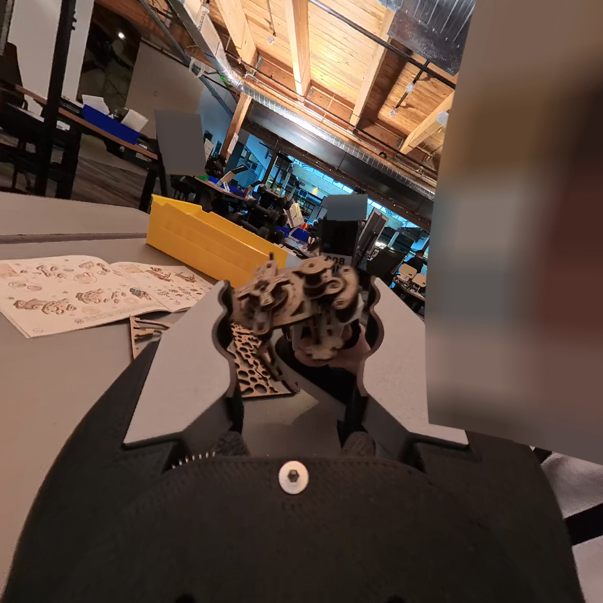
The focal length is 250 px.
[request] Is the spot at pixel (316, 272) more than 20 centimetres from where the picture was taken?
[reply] No
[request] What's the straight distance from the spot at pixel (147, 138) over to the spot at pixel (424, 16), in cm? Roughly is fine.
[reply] 240 centimetres
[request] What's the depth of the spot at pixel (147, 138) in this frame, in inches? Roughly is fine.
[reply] 87 inches
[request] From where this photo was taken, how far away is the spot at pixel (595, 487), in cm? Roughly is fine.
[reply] 21 centimetres
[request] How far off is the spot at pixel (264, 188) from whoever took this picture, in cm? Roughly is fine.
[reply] 119 centimetres
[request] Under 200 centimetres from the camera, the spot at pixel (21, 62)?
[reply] No
